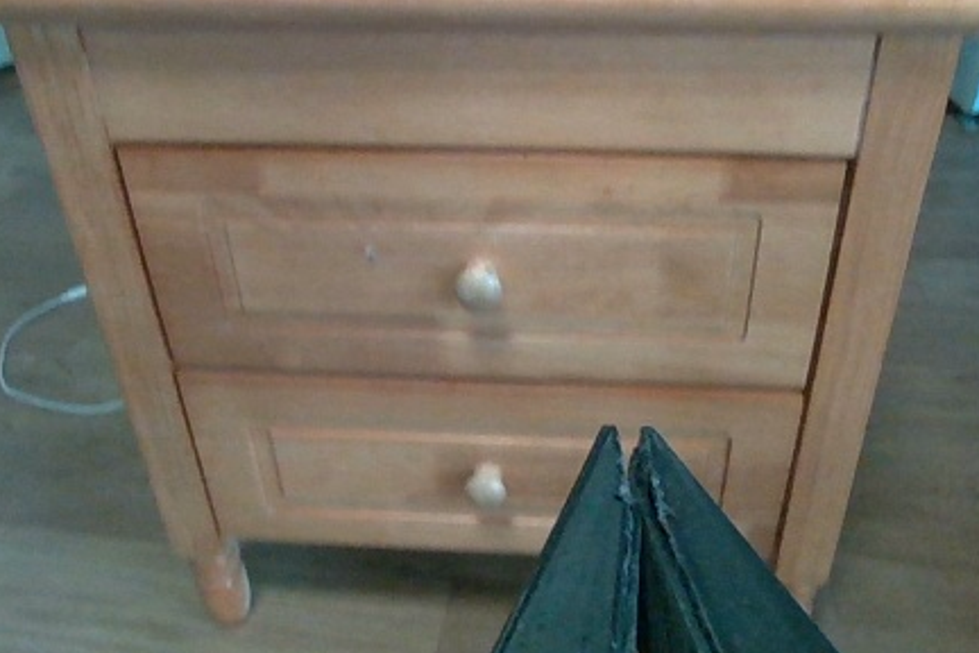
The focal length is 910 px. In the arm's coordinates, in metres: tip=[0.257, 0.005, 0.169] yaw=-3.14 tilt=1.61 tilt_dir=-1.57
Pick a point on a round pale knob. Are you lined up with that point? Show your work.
Round pale knob: pixel (479, 289)
Going straight down, the gripper lands: below the picture
Gap right in the picture ≈ -0.042 m
Gap up in the picture ≈ 0.329 m
Picture right, in the arm's axes = (cos(yaw), sin(yaw)) = (cos(-3.14), sin(-3.14)) = (-1.000, -0.002)
Picture up, in the arm's axes = (-sin(yaw), cos(yaw)) = (0.002, -1.000)
Move = gap right * picture right + gap up * picture up = -0.042 * (-1.000, -0.002) + 0.329 * (0.002, -1.000) = (0.043, -0.329) m
New position = tip + move = (0.257, 0.005) + (0.043, -0.329) = (0.300, -0.324) m
Length of the move = sqrt(0.043^2 + (-0.329)^2) = 0.332 m
Lined up (within 0.02 m)? 0.332 >= 0.02, so no
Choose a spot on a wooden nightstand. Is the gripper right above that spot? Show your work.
Wooden nightstand: pixel (483, 28)
Going straight down, the gripper lands: below the picture
Gap right in the picture ≈ -0.032 m
Gap up in the picture ≈ 0.322 m
Picture right, in the arm's axes = (cos(yaw), sin(yaw)) = (cos(-3.14), sin(-3.14)) = (-1.000, -0.002)
Picture up, in the arm's axes = (-sin(yaw), cos(yaw)) = (0.002, -1.000)
Move = gap right * picture right + gap up * picture up = -0.032 * (-1.000, -0.002) + 0.322 * (0.002, -1.000) = (0.033, -0.322) m
New position = tip + move = (0.257, 0.005) + (0.033, -0.322) = (0.290, -0.317) m
Length of the move = sqrt(0.033^2 + (-0.322)^2) = 0.324 m
Lined up (within 0.02 m)? 0.324 >= 0.02, so no
